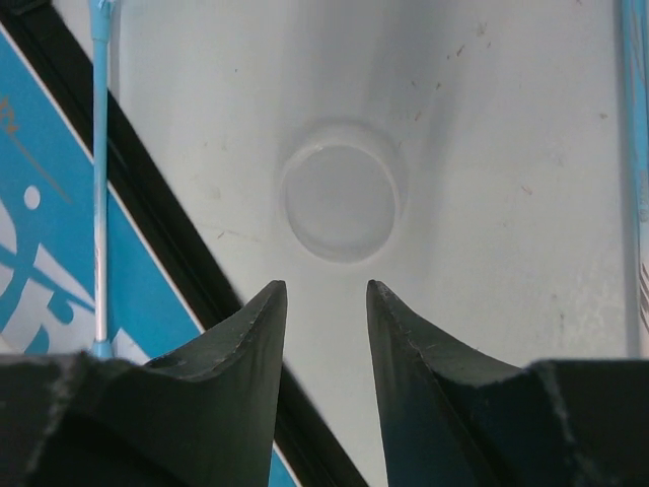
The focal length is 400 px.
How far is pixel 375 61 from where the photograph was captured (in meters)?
0.182

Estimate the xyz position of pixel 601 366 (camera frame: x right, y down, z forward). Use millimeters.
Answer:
(24, 11, 34)

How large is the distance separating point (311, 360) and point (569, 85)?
181 mm

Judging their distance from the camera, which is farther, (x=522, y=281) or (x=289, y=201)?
(x=289, y=201)

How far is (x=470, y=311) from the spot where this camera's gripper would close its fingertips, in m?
0.079

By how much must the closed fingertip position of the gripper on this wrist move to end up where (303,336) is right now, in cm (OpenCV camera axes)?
(-1.3, 3.4, 7.6)

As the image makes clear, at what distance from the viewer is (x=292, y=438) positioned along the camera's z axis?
23.1 centimetres

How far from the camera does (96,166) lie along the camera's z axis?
0.239m

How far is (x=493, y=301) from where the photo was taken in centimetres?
18.3

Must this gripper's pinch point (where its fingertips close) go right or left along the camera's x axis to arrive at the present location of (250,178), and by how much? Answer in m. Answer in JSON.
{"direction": "left", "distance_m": 0.042}

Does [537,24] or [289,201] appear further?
[289,201]

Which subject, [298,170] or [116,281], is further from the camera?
[116,281]

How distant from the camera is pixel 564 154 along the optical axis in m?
0.161

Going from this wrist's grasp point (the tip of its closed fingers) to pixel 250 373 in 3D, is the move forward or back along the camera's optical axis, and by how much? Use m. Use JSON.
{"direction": "back", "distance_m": 0.063}

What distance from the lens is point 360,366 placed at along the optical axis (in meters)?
0.216

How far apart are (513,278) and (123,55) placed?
249 millimetres

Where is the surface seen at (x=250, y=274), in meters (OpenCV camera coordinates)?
(-0.045, 0.017, 0.231)

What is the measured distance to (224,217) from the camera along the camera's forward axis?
0.230 m

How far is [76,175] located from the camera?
25.4cm

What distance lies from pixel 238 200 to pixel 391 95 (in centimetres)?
10.0

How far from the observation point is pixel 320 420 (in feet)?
0.758

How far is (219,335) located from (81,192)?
0.715 ft

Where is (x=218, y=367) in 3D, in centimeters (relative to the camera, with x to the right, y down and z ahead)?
(-2.0, 2.2, 7.3)

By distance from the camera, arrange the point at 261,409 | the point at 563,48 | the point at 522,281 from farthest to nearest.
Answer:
1. the point at 522,281
2. the point at 563,48
3. the point at 261,409

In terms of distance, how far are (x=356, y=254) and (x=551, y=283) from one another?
0.294 feet

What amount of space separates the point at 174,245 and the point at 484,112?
7.26 inches

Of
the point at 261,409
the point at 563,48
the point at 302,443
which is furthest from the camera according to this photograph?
the point at 302,443
